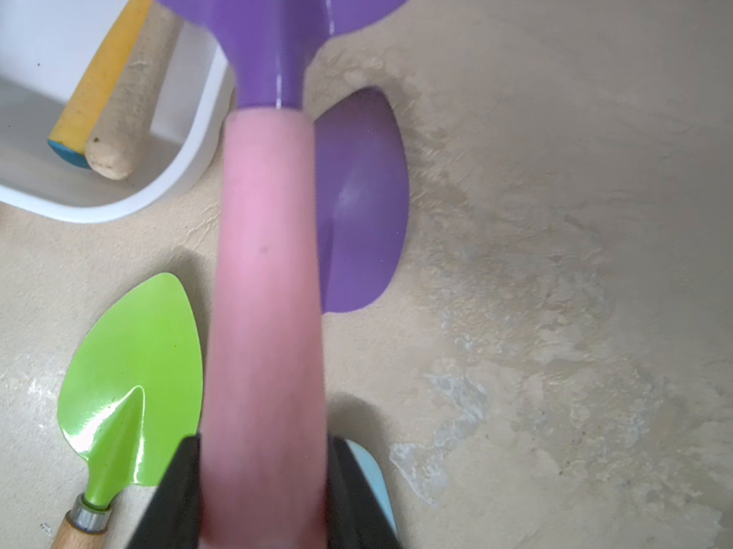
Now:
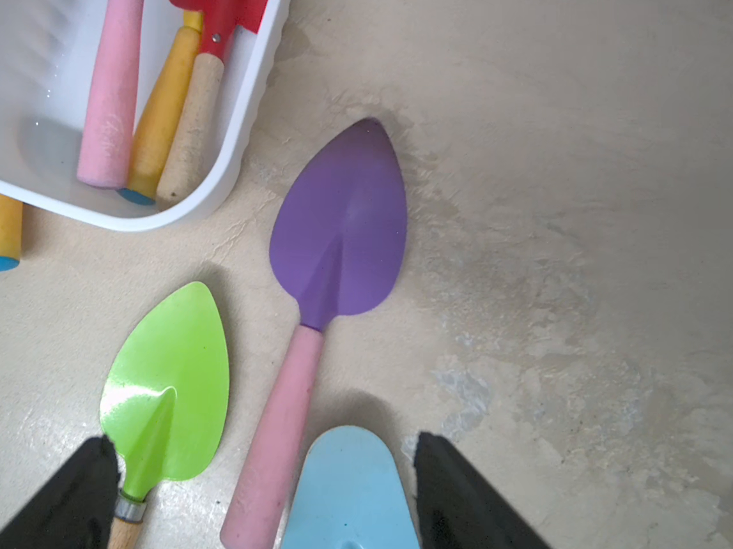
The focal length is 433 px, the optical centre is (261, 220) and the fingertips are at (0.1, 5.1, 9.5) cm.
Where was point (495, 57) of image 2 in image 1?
[520, 16]
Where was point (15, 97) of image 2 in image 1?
out of view
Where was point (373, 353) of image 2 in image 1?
[363, 354]
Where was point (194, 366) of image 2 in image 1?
[164, 364]
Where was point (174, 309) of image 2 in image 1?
[141, 302]
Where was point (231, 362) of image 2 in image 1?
[205, 361]
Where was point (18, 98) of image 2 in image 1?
out of view
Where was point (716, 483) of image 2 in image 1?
[719, 498]
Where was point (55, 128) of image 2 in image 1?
[2, 86]
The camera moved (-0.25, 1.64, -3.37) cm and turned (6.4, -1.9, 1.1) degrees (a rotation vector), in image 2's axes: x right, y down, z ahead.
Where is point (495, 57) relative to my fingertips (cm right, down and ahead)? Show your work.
In image 1: (520, 16)
Lens distortion: small
Corrected for the turn = (520, 16) rotated by (-6.4, 1.9, -1.1) degrees = (524, 64)
Parallax in x = 524 - 495 = 29 px
Pixels from centre = 524 - 261 = 263 px
Depth = (focal length · move right - pixels from centre · move ahead) / parallax = (433 · (-0.25) - 263 · (-3.37)) / 29 = (-108.25 - (-886.31)) / 29 = 778.06 / 29 = 26.8 cm
Right of the camera ≈ 14.5 cm
Down from the camera ≈ -9.4 cm
Offset = (right, down, depth) - fingertips = (14.5, -9.4, 26.8) - (0.1, 5.1, 9.5) = (14.4, -14.5, 17.3) cm
Would the fingertips close on that exact spot? no
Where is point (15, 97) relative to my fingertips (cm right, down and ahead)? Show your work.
In image 1: out of view, so can't triangulate
Depth by eye ≈ 27.0 cm
Right of the camera ≈ -15.4 cm
Down from the camera ≈ -7.2 cm
Offset = (right, down, depth) - fingertips = (-15.4, -7.2, 27.0) - (0.1, 5.1, 9.5) = (-15.5, -12.3, 17.5) cm
Would the fingertips close on that exact spot? no
